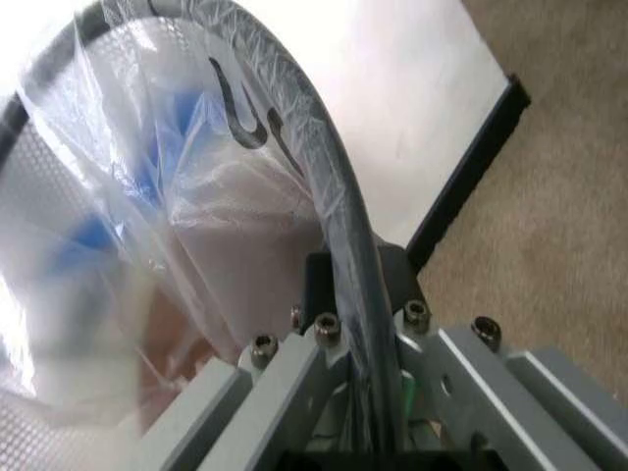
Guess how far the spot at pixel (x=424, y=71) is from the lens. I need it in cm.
48.6 cm
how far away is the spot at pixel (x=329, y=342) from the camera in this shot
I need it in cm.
8.9 cm
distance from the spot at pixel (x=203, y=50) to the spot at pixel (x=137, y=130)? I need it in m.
0.049 m
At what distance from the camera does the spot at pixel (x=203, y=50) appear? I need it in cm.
12.8 cm
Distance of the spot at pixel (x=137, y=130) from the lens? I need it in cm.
15.1 cm
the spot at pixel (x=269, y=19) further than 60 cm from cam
No
